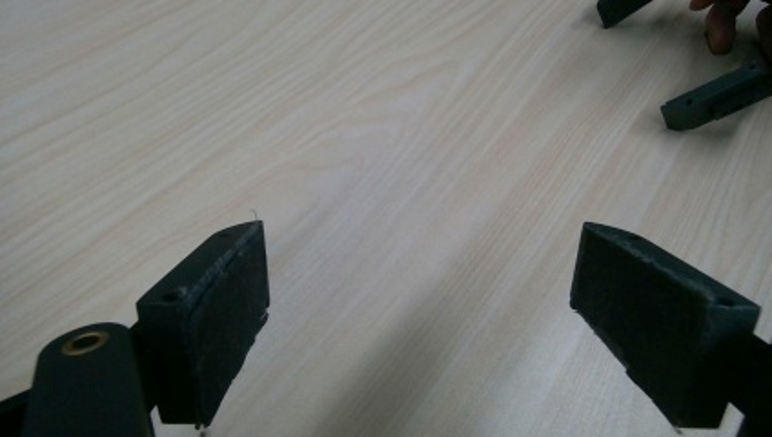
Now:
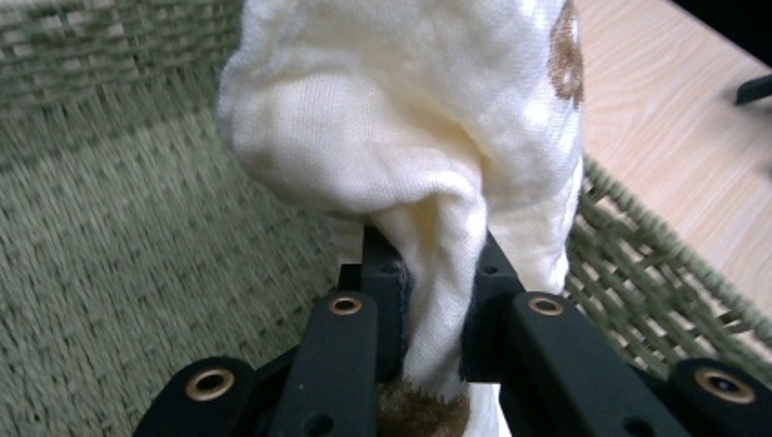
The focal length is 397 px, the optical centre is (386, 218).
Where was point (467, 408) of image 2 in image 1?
out of view
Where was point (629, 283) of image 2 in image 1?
out of view
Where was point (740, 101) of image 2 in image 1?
[608, 20]
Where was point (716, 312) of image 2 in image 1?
out of view
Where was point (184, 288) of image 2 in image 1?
out of view
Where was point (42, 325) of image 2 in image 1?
out of view
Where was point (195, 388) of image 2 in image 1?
on the gripper
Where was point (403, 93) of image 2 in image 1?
out of view
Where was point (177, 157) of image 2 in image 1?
out of view
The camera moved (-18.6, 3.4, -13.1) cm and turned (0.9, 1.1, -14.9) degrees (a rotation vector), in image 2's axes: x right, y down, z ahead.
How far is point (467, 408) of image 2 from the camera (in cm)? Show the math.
In image 1: out of view, so can't triangulate
Depth ≈ 8.4 cm
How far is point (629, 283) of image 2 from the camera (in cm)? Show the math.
In image 1: out of view, so can't triangulate
Depth ≈ 14.4 cm
